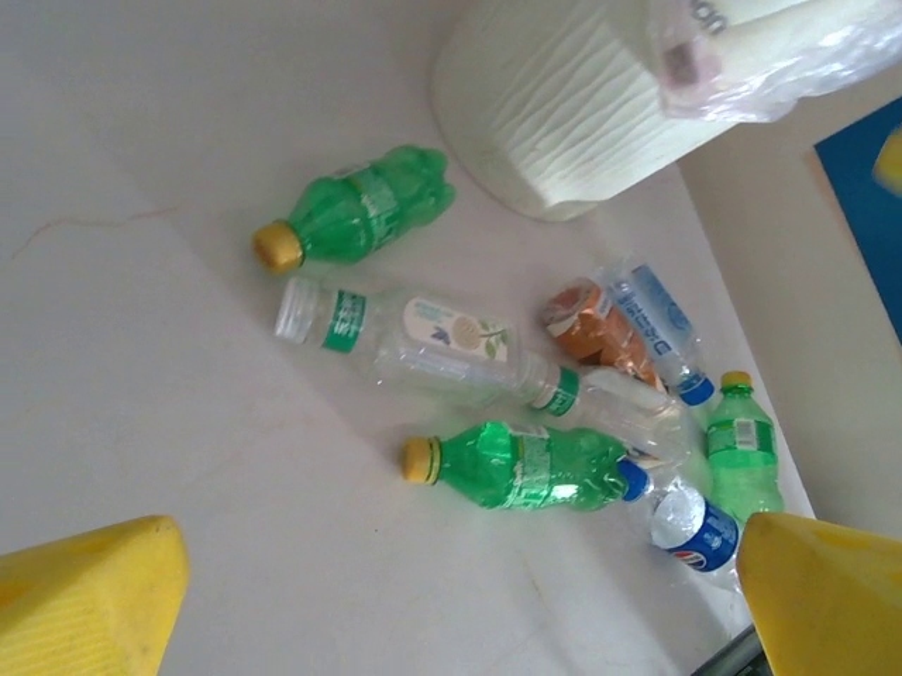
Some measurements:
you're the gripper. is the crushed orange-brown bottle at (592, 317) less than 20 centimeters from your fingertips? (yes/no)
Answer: no
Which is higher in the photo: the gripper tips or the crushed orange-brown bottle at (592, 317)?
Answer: the crushed orange-brown bottle at (592, 317)
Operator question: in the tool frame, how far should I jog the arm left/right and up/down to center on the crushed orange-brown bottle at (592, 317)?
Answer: right 11.0 centimeters, then down 10.8 centimeters
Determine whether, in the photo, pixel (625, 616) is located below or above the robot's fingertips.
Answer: below
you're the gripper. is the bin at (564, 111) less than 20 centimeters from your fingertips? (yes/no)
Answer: no
